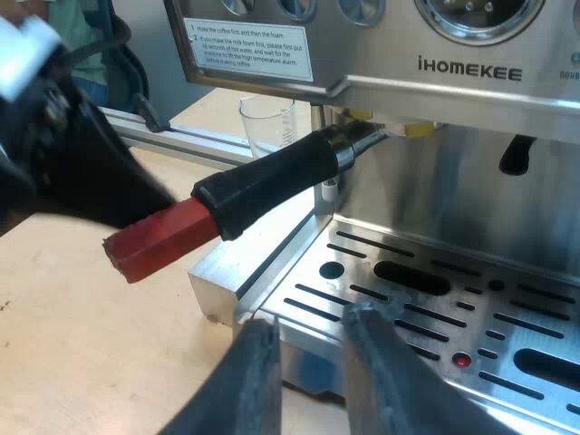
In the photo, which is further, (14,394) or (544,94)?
(14,394)

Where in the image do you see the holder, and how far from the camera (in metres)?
(358, 136), 0.298 metres

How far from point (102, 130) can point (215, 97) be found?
0.596 metres

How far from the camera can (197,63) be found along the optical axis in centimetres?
28.5

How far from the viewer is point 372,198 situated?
431 mm

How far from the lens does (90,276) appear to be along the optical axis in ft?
1.774

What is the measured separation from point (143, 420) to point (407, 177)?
0.261m

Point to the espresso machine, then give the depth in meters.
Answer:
(472, 67), 0.208 meters

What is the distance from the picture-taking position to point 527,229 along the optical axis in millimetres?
374

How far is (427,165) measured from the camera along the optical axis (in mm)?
385

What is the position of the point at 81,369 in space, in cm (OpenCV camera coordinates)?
(-17.6, 11.5, 45.3)

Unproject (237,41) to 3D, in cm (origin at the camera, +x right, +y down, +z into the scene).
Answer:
(-2.8, -8.7, 26.0)

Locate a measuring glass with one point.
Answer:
(266, 117)

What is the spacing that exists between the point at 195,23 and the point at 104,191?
0.092 meters

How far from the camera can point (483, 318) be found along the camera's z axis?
36.1 cm

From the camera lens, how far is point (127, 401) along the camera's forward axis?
0.422 metres

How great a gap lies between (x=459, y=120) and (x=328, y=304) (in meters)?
0.196

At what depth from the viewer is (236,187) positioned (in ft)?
0.870

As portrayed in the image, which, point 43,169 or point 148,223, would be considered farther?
point 148,223

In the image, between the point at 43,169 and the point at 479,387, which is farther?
the point at 479,387
